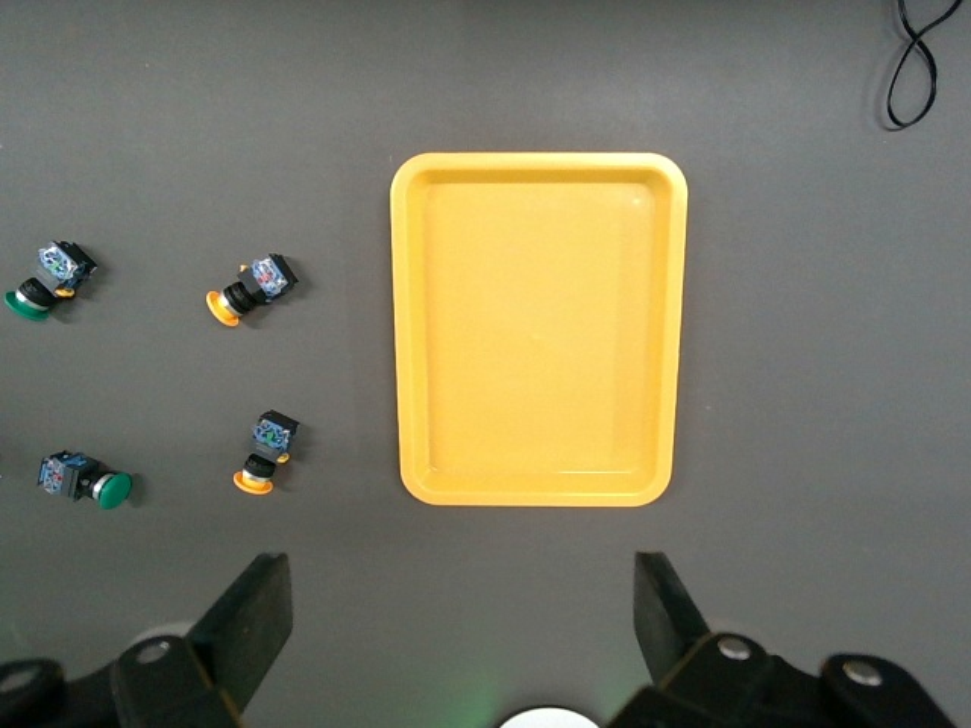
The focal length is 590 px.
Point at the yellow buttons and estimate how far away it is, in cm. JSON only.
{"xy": [252, 288], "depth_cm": 55.1}
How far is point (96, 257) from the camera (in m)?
0.58
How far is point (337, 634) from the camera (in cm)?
65.0
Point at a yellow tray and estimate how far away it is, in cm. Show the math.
Pixel: (537, 326)
Opposite edges: (536, 505), (539, 153)
Size in pixels = √((539 − 536)² + (505 − 153)²) = 352 px
Real size ≈ 33.2 cm
Distance = focal length × real size ÷ size in pixels = 590 × 33.2 ÷ 352 = 55.6 cm
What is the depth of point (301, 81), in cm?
53.7
